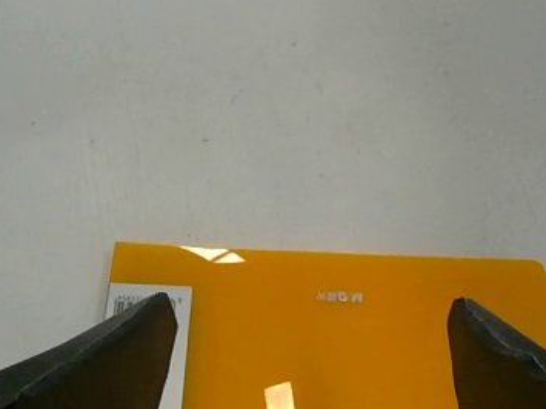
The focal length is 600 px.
Measured from the camera, the spot at pixel (369, 139) sits behind the spot at pixel (242, 354) by 6 cm.
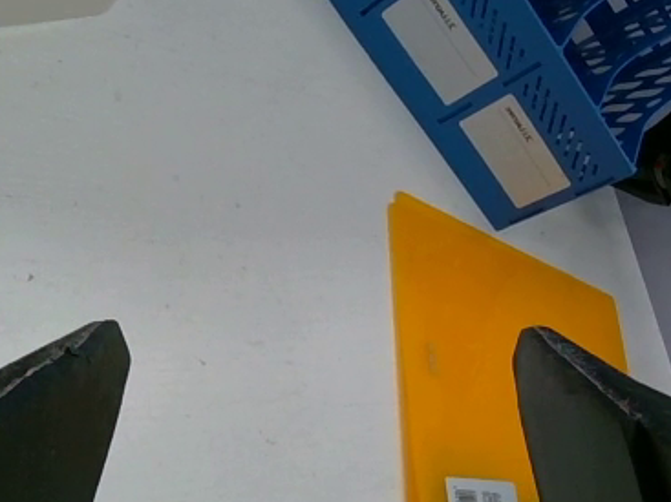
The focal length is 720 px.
Measured from the camera, the spot at pixel (578, 183) sits behind the spot at pixel (388, 369) by 9 cm.
